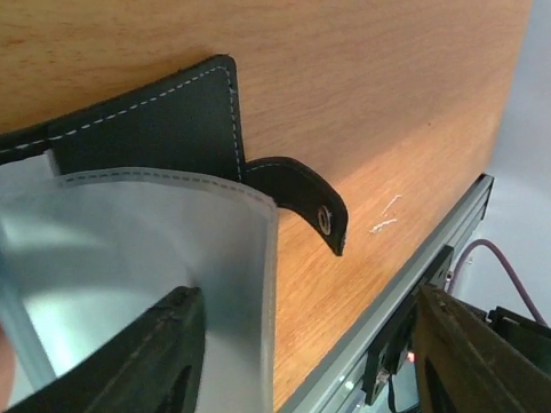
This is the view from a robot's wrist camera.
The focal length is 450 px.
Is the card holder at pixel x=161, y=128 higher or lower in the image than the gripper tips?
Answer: In the image, the card holder at pixel x=161, y=128 appears higher than the gripper tips.
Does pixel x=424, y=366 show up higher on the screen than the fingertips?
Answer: No.
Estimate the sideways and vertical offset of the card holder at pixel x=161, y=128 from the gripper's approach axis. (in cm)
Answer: Shift 3.8 cm left and 2.8 cm up.
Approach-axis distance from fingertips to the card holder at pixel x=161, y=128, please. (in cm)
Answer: 3.3 cm from the fingertips.
